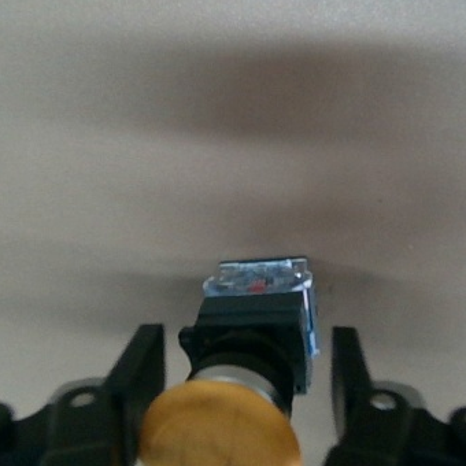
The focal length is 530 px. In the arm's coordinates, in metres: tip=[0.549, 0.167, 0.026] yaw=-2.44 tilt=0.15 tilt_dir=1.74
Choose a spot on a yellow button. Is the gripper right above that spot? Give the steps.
Yellow button: at (210, 436)
Spot straight below the gripper: (250, 356)
Offset right in the picture ≈ -0.002 m
Offset up in the picture ≈ 0.013 m, ignoring height (the point only appears below the landing spot because of the viewpoint)
Picture right, in the arm's axes = (cos(yaw), sin(yaw)) = (cos(-2.44), sin(-2.44)) = (-0.764, -0.645)
Picture up, in the arm's axes = (-sin(yaw), cos(yaw)) = (0.645, -0.764)
Move = offset right × picture right + offset up × picture up = -0.002 × (-0.764, -0.645) + 0.013 × (0.645, -0.764) = (0.010, -0.009) m
Goal = tip + move = (0.549, 0.167) + (0.010, -0.009) = (0.559, 0.158) m
Length of the move = √(0.010² + (-0.009)²) = 0.013 m
Lined up (within 0.02 m)? 0.013 < 0.02, so yes
